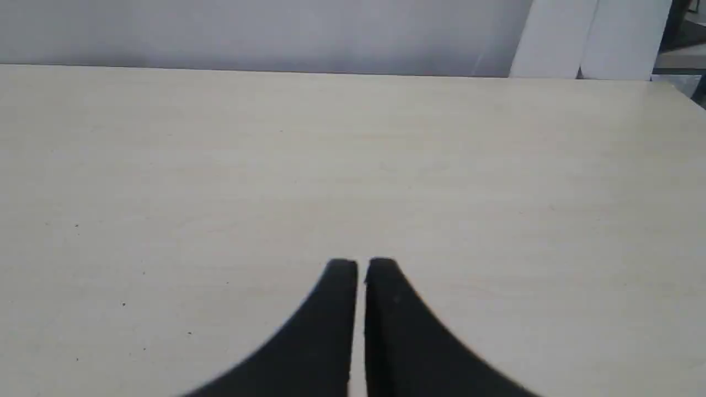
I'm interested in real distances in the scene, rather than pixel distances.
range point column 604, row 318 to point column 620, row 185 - 19.8 centimeters
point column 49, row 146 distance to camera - 48.5 centimeters
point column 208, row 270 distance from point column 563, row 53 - 60.0 centimeters
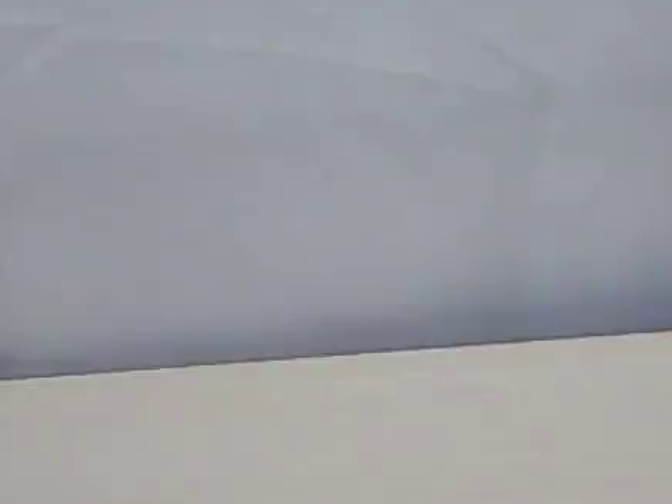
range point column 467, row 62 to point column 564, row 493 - 22.8 centimeters
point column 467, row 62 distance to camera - 70.7 centimeters
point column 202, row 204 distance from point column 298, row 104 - 7.7 centimeters
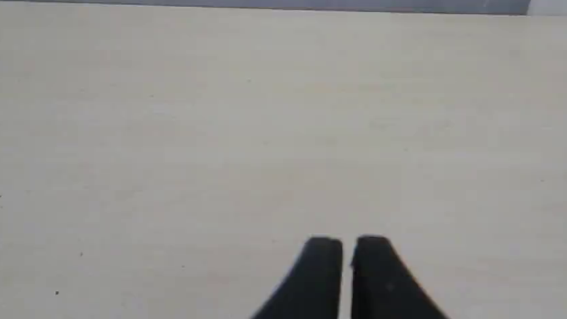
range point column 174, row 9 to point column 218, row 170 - 31.0 centimeters
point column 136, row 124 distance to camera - 48.3 centimeters
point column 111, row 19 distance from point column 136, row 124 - 22.0 centimeters
